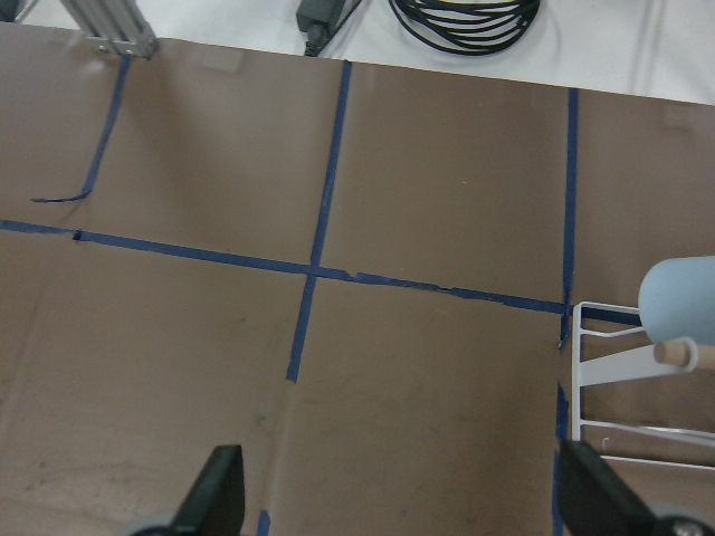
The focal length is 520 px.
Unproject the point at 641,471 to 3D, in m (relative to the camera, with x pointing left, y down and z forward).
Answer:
(-0.237, 0.172, 0.436)

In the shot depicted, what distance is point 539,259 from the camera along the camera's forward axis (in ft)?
1.613

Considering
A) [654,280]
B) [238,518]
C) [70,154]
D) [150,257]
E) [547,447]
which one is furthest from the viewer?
[70,154]

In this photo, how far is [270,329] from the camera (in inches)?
18.86

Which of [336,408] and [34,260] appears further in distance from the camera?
[34,260]

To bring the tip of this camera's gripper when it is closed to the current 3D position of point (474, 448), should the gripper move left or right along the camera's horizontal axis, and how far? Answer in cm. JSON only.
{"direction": "right", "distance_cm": 8.6}

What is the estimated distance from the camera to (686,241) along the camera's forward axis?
492 mm

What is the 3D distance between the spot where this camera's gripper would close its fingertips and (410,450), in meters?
0.304

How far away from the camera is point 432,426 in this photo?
45.1 centimetres

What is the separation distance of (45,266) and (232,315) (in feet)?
0.633

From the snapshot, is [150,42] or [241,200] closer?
[241,200]

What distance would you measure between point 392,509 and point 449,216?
10.62 inches

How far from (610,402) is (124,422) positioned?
1.397 feet

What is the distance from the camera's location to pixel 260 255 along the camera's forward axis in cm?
50.0

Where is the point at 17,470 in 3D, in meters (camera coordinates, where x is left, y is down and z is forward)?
(0.298, 0.177, 0.449)

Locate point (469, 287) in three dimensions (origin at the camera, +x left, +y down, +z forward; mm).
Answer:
(-103, 18, 485)

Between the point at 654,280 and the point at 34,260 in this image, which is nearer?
the point at 654,280

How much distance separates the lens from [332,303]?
485mm

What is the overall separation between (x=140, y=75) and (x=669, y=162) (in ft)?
1.827

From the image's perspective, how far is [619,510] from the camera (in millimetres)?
112

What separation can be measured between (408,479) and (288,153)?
330 millimetres

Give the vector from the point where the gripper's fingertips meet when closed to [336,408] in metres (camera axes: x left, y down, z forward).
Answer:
(0.032, 0.066, 0.298)

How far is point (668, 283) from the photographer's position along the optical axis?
0.375 meters

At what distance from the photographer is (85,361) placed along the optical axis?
475 millimetres

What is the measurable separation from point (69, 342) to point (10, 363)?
56 millimetres

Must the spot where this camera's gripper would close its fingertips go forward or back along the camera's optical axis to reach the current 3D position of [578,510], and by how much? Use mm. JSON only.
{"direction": "back", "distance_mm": 27}

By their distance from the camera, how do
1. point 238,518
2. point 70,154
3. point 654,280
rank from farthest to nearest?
point 70,154, point 654,280, point 238,518
